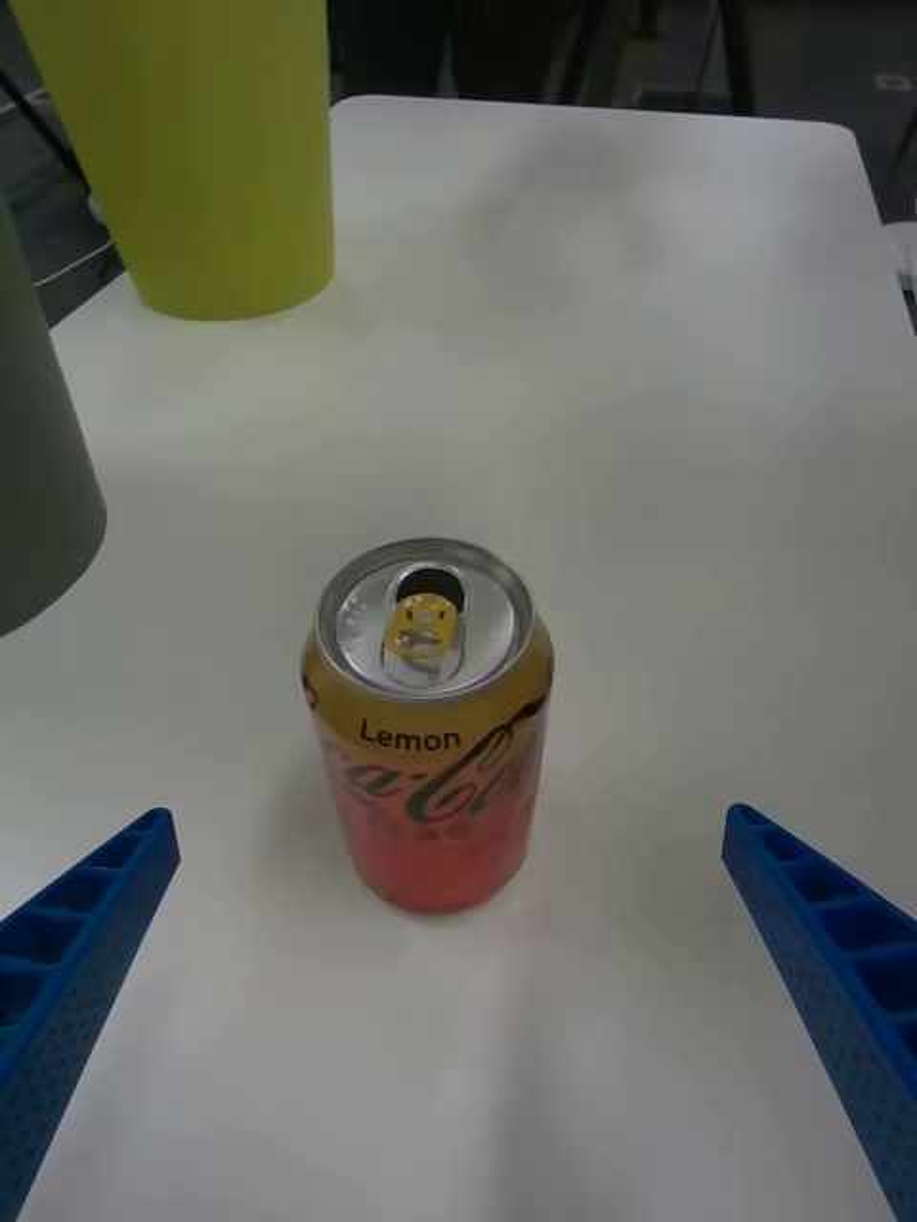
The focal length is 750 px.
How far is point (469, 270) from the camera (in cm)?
60.3
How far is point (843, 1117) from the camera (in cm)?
22.1
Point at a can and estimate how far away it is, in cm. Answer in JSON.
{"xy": [428, 697], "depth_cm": 17.2}
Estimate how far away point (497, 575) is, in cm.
19.6
